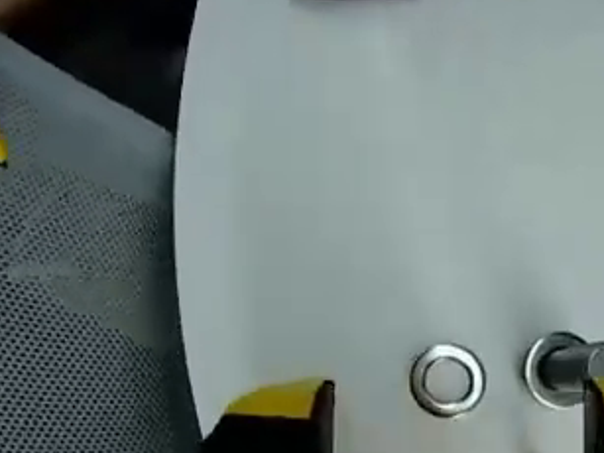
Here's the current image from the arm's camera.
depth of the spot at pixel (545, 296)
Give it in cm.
17.9cm or so.
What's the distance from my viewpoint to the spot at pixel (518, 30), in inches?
I'd estimate 9.5in.
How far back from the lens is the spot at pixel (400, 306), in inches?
That's 7.8in.
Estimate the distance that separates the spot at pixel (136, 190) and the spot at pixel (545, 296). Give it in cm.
That's roughly 24.4cm.
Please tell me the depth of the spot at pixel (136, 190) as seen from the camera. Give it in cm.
It's roughly 24.9cm from the lens.
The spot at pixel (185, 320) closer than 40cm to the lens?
Yes.
